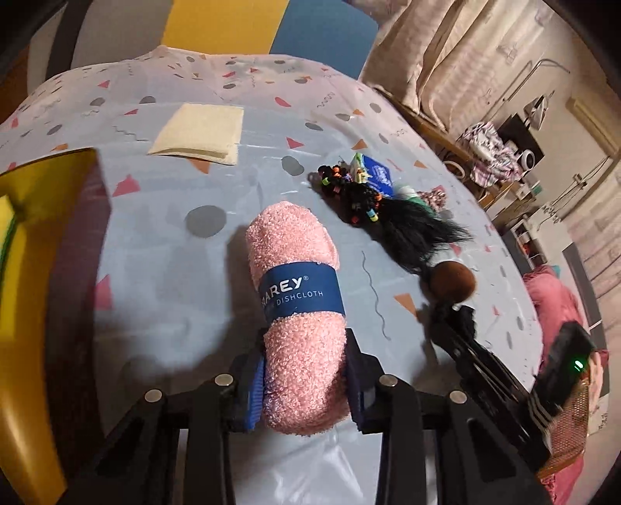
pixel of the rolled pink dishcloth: column 299, row 311
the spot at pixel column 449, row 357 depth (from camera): 19.7 centimeters
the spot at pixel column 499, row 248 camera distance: 44.4 centimeters
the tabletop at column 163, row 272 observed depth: 13.2 centimeters
